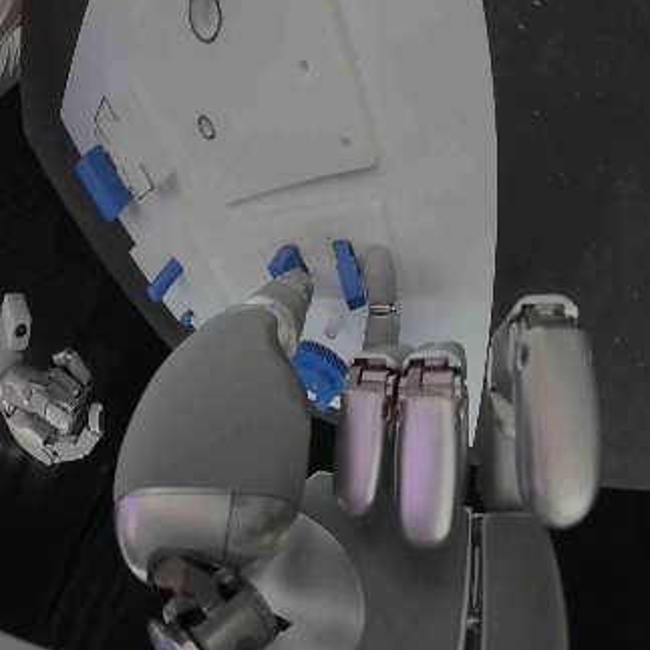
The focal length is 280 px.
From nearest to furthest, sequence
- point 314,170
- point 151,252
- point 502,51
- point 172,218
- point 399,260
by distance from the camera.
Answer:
point 502,51 → point 314,170 → point 399,260 → point 172,218 → point 151,252

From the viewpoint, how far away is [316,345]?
0.240 metres

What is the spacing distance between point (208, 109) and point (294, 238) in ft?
0.248

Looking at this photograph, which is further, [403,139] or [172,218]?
[172,218]

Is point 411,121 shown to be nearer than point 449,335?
Yes

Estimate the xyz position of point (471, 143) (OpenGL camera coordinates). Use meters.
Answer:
(0.057, 0.056, -0.090)

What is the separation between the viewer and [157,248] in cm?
24.8

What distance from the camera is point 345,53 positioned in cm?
8.4

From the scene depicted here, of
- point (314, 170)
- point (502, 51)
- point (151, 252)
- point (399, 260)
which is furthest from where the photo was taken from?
point (151, 252)

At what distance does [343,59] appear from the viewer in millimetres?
85

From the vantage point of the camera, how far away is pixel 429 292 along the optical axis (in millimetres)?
146

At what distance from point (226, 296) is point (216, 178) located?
110 millimetres

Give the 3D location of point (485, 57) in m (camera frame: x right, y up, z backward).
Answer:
(0.055, 0.074, -0.068)

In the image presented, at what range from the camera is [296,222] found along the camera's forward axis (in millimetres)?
147

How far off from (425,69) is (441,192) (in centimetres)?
4.2

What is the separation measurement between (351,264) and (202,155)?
102 millimetres

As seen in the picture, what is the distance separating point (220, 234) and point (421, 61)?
0.161 metres

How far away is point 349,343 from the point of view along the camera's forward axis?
0.214 meters

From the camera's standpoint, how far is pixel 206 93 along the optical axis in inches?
4.51

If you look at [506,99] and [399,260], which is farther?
[399,260]

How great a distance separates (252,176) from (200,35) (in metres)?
0.066

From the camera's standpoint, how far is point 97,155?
0.188m

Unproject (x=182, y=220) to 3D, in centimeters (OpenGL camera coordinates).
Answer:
(-11.6, 6.8, -20.2)
